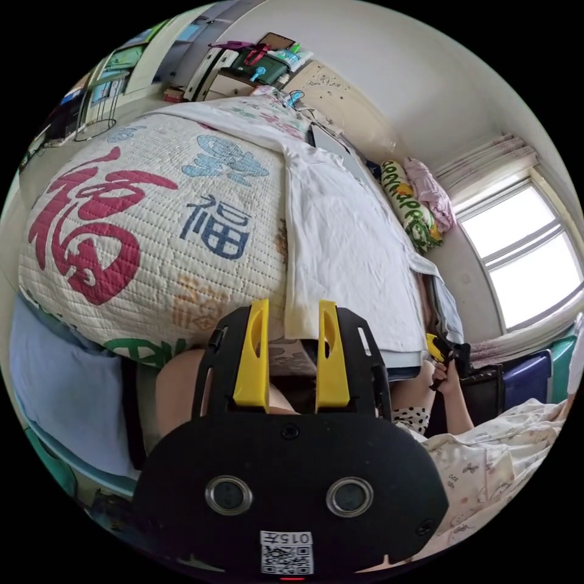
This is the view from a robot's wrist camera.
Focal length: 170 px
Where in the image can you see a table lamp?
not in the image

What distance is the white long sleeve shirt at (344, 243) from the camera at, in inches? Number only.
19.4

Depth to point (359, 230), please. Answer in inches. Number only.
23.8

